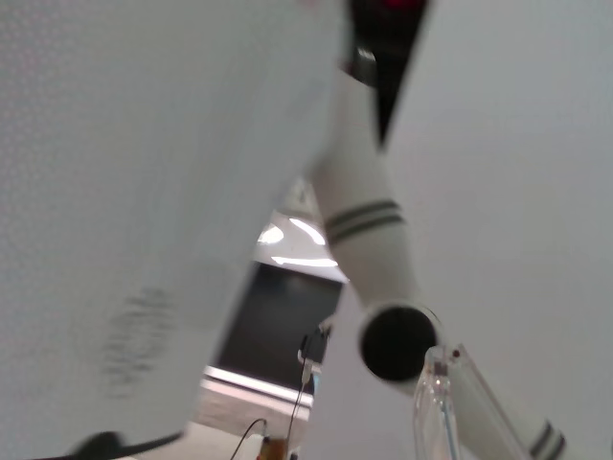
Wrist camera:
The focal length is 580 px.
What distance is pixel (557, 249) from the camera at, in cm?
Measured from the camera, pixel (557, 249) is 75.7 centimetres away.
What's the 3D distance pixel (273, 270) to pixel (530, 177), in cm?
From pixel (273, 270) to pixel (530, 177) it is 348.5 centimetres.
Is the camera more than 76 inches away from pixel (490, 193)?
No.
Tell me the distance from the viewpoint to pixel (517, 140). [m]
The z-distance from the camera to pixel (517, 140) is 0.806 metres.
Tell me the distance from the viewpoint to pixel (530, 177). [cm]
Along the camera's viewing axis, pixel (530, 177) is 78.9 centimetres out.
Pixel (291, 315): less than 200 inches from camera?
Yes.
